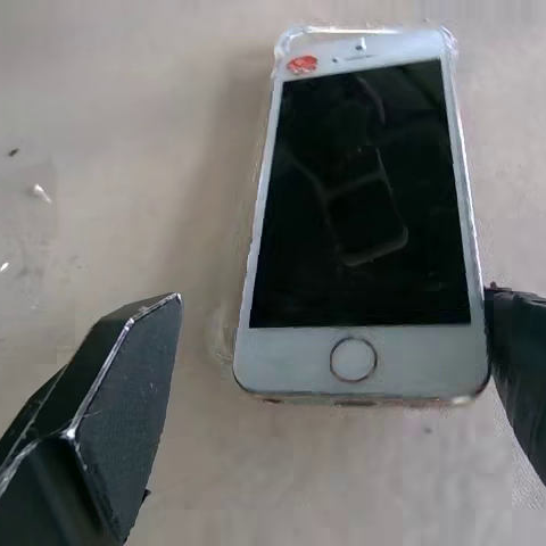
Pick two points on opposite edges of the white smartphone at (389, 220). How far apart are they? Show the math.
Actual size ≈ 5.5 cm
Opposite edges: (253, 232), (471, 213)
Size in pixels = sqrt((471 - 253)^2 + (232 - 213)^2) = 219 px
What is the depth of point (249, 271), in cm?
11.4
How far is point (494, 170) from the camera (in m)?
0.138
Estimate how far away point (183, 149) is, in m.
0.159
